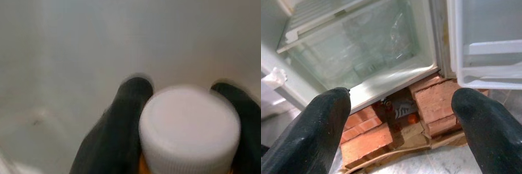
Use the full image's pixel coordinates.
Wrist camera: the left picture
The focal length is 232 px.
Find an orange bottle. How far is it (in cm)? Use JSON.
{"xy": [187, 144], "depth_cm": 5.7}
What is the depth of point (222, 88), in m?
0.084
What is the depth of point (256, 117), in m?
0.066
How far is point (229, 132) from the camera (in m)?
0.061
